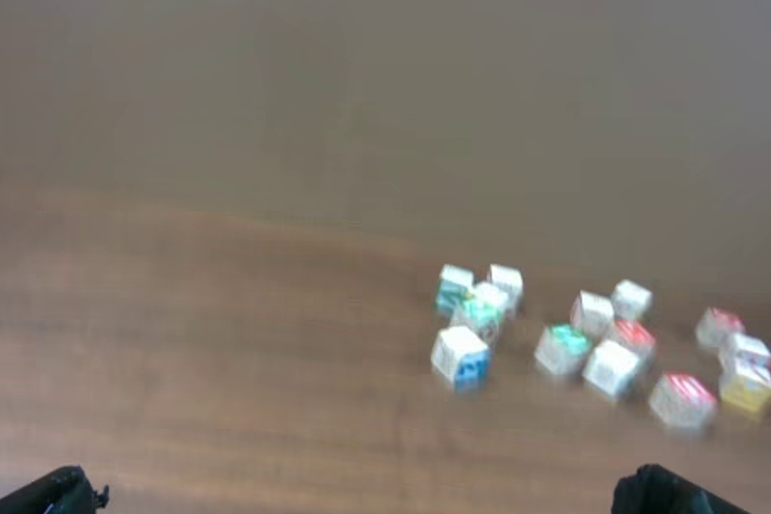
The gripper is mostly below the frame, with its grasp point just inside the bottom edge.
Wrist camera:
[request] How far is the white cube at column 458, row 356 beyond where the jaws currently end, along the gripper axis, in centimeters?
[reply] 28.3 centimetres
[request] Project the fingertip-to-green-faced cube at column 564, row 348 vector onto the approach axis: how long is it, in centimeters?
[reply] 32.2 centimetres
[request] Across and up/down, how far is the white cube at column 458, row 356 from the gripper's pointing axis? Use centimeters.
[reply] right 7.1 centimetres and down 14.7 centimetres
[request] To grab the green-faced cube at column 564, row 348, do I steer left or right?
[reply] right
